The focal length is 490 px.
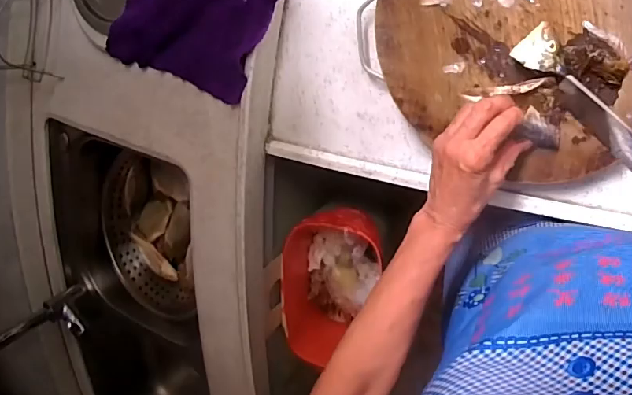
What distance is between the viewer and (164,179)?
877 millimetres

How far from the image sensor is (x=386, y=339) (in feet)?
1.331

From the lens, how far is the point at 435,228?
0.427 m

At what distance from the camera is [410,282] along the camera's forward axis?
16.79 inches

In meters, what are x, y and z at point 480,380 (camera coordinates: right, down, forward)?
(0.087, 0.108, 0.256)

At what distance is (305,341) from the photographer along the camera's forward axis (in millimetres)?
822

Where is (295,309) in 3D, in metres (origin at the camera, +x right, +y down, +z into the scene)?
(-0.042, 0.182, 0.800)

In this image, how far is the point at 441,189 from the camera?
0.422 meters

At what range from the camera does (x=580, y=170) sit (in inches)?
16.72

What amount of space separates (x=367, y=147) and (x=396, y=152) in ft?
0.120

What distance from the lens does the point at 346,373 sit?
15.63 inches

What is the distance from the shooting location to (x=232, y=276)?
64.6cm

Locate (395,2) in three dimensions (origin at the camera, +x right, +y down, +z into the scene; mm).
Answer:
(72, -199, 466)
